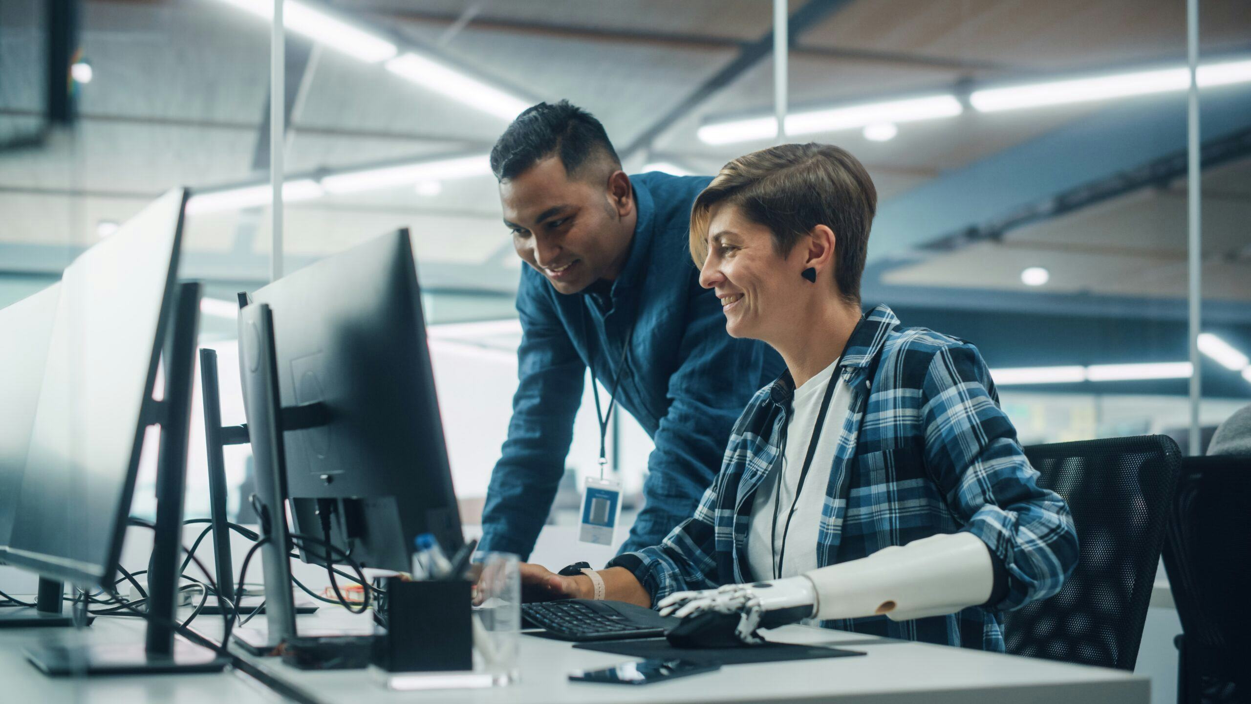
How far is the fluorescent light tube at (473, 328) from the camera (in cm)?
375.2
